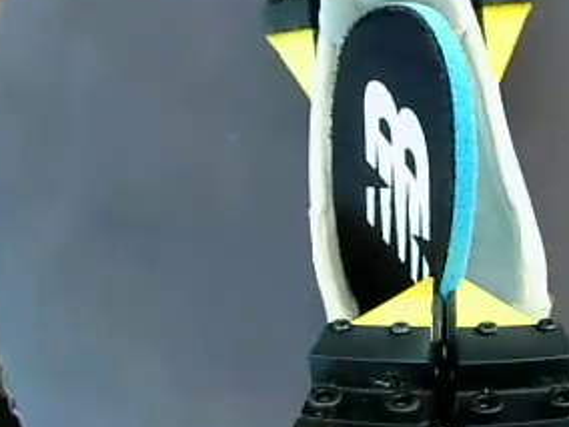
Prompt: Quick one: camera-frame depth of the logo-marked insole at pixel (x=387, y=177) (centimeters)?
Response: 11.3 centimetres.

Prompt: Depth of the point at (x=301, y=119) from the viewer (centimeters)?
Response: 22.7 centimetres.

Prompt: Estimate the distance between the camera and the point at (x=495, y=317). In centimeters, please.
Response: 8.7 centimetres.

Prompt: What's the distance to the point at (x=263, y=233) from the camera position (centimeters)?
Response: 23.8 centimetres.

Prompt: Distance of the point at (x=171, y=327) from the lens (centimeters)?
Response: 26.5 centimetres.

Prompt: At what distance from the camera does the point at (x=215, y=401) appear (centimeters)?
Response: 26.0 centimetres.

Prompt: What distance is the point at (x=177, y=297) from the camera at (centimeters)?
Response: 26.1 centimetres.

